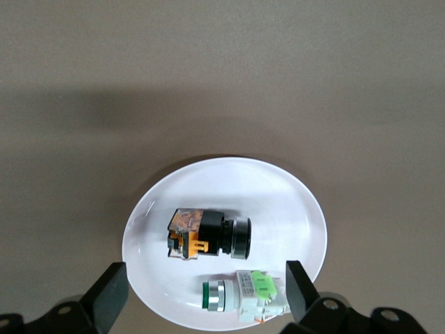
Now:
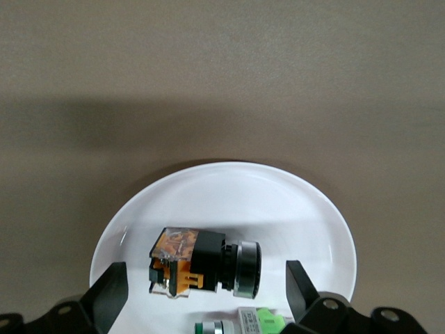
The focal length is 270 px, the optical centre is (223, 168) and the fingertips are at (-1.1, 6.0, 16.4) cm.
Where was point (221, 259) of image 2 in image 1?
[221, 230]
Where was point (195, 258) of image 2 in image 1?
[201, 230]
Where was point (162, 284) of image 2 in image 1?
[177, 250]
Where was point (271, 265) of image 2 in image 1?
[260, 233]
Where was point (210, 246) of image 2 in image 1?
[212, 221]
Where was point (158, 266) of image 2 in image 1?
[174, 237]
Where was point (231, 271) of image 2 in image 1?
[229, 238]
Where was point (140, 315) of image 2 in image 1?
[159, 277]
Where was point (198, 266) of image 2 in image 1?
[204, 236]
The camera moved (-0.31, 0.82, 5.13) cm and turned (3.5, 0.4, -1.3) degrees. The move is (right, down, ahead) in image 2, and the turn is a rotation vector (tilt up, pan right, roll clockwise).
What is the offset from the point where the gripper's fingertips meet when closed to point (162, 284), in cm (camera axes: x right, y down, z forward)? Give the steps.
Match in image 1: (177, 250)
Lens distortion: small
Without the rotation = (177, 250) rotated by (-3.5, -0.4, 1.3) degrees = (172, 267)
Disparity in y = 267 - 284 = -17 px
Pixels from centre = 267 - 168 = 99 px
Depth = (focal length · move down - pixels from centre · move ahead) / disparity = (270 · 0.82 - 99 · 5.13) / (-17) = (221.4 - 507.87) / (-17) = -286.47 / (-17) = 16.9 cm
Right of the camera ≈ -3.9 cm
Down from the camera ≈ 7.4 cm
Offset = (right, down, depth) - fingertips = (-3.9, 7.4, 16.9) - (-1.1, 6.0, 16.4) = (-2.8, 1.4, 0.5) cm
Between the fingers? maybe
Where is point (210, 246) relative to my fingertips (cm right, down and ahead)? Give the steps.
Match in image 1: (212, 221)
Lens distortion: small
Without the rotation = (212, 221) rotated by (-3.5, -0.4, 1.3) degrees = (209, 238)
Disparity in y = 238 - 246 = -8 px, too small to triangulate
Estimated depth ≈ 16.4 cm
Right of the camera = (x - centre x) · depth / focal length = (210 - 223) · 16.4 / 270 = -0.8 cm
Down from the camera = (y - centre y) · depth / focal length = (246 - 168) · 16.4 / 270 = 4.7 cm
Offset = (right, down, depth) - fingertips = (-0.8, 4.7, 16.4) - (-1.1, 6.0, 16.4) = (0.3, -1.3, 0.0) cm
Between the fingers? maybe
